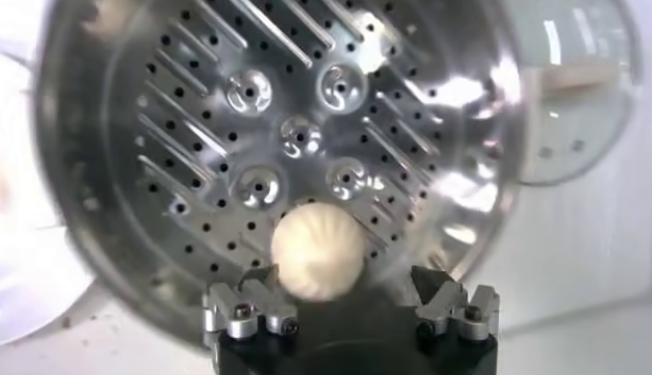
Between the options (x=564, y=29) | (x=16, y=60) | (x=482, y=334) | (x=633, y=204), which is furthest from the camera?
(x=633, y=204)

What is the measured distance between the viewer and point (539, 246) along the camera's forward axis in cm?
57.2

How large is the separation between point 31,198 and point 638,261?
0.907 meters

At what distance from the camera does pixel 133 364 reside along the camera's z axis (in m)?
0.446

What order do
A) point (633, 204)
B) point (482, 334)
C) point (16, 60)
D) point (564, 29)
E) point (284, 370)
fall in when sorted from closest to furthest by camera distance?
point (284, 370) → point (482, 334) → point (16, 60) → point (564, 29) → point (633, 204)

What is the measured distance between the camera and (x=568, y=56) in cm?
53.2

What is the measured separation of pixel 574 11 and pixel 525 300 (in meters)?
0.454

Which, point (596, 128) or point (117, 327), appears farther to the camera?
point (596, 128)

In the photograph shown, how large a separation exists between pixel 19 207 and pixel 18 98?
12.1 cm

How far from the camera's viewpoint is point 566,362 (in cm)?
42.3

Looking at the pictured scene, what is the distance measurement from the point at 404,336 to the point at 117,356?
0.448m

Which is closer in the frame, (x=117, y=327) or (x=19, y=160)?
(x=19, y=160)

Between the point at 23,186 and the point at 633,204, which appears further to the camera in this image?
the point at 633,204

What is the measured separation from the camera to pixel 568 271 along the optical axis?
595mm

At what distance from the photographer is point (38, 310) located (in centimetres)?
40.9

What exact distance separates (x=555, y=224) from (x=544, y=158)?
11.6cm

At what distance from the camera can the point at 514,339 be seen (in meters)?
0.478

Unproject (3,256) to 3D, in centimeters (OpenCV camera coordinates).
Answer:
(-36.6, 7.8, 39.6)

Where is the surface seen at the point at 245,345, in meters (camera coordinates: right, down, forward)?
(-0.032, 0.062, 0.136)

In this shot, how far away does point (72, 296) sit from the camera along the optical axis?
41.3cm

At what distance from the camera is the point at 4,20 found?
371mm

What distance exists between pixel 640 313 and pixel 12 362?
81.4 cm

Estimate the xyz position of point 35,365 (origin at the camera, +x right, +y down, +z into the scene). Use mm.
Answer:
(-350, 215, 418)
